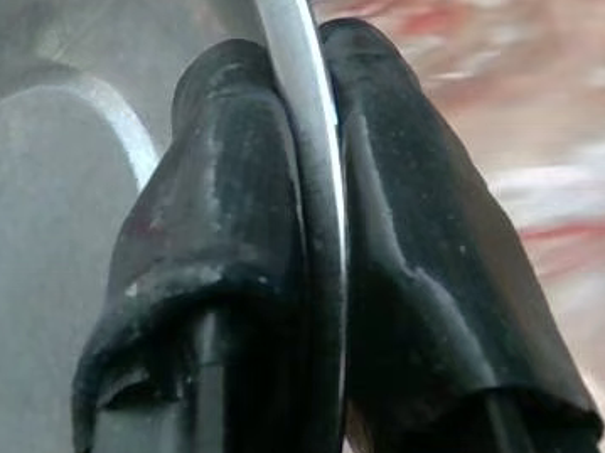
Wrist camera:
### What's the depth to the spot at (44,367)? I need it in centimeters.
13.1 centimeters

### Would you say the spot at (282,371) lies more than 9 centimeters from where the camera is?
No

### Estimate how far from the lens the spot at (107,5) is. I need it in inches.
5.1 inches

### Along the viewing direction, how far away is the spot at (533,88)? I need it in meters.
0.386 meters

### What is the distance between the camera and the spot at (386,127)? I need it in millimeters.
67 millimeters

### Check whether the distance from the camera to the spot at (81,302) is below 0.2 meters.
Yes

